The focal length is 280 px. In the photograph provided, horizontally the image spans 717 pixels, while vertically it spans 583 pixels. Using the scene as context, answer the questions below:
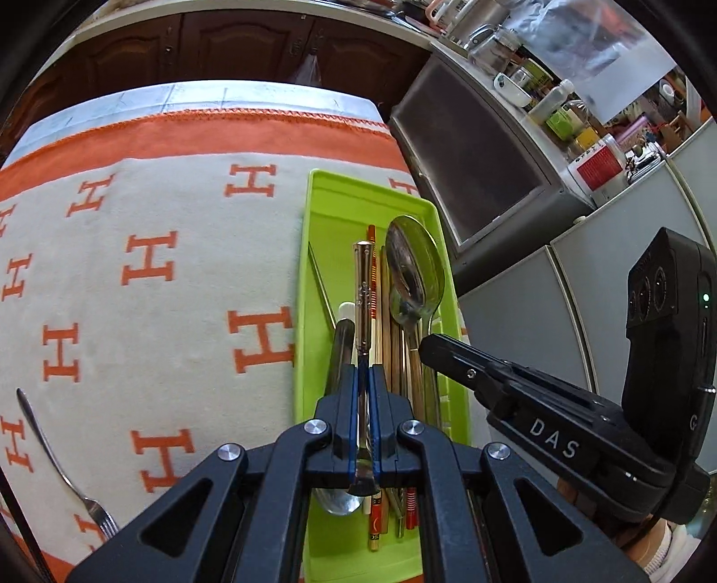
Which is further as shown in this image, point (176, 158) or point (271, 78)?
point (271, 78)

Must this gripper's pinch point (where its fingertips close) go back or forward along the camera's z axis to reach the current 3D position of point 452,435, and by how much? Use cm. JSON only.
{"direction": "forward", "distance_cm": 4.3}

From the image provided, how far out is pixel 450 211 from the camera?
65.6 centimetres

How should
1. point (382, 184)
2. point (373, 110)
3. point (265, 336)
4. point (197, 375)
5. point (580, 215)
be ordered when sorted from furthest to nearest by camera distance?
point (580, 215)
point (373, 110)
point (382, 184)
point (265, 336)
point (197, 375)

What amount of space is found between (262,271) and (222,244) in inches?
1.63

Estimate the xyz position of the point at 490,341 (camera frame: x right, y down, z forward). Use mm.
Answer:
(319, 90, 606)

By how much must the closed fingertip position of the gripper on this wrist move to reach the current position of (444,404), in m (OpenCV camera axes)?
(0.065, 0.039, 0.058)

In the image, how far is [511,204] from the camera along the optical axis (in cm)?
49.2

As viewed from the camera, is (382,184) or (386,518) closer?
(386,518)

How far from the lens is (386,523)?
0.155m

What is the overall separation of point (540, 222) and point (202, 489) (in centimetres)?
62.7

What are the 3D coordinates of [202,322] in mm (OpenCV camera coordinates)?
(-107, 12, 169)

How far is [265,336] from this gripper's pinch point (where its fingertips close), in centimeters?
8.4

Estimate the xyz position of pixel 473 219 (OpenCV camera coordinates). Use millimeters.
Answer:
(277, -203, 593)

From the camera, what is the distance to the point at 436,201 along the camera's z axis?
2.199ft

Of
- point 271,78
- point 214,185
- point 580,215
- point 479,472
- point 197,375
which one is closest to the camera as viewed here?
point 479,472

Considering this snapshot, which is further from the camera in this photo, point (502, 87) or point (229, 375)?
point (502, 87)

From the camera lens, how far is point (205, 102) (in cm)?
24.5

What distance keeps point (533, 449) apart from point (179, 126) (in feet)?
1.277

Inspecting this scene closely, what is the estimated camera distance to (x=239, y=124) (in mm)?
245

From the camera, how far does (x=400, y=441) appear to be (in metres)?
0.074

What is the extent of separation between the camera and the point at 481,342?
2.065 ft

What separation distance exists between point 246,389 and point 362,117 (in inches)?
15.14

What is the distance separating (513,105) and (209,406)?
810 millimetres

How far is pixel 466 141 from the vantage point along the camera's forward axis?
22.05 inches

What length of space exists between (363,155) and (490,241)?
39.8 cm

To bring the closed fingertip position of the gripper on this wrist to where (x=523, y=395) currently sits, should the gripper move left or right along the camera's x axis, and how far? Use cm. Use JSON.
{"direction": "right", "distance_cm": 5.9}
